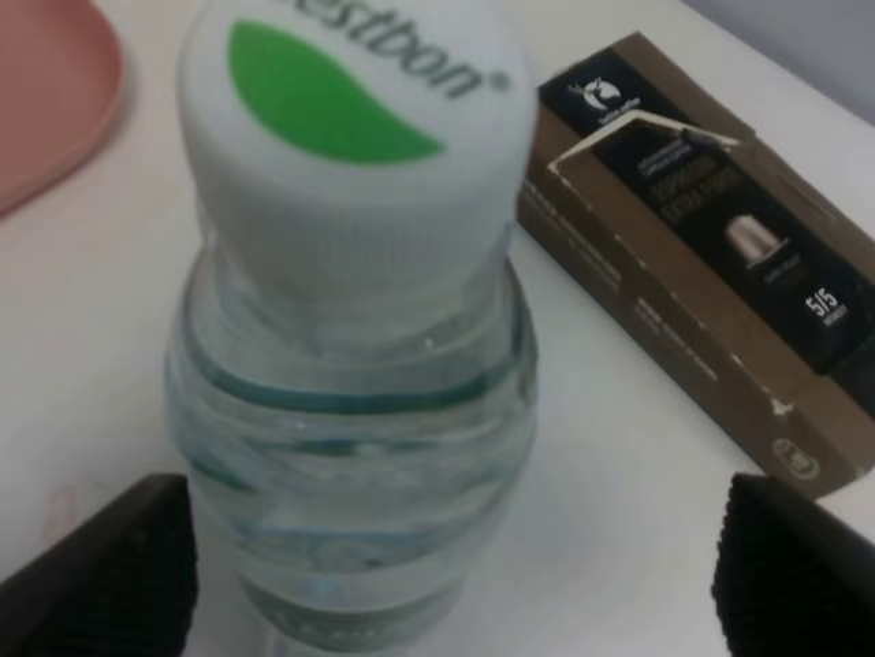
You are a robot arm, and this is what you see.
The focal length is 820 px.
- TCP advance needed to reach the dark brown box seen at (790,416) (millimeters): 101
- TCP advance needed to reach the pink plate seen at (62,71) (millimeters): 206
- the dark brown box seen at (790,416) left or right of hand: right
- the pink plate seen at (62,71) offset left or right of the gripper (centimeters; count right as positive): -13.4
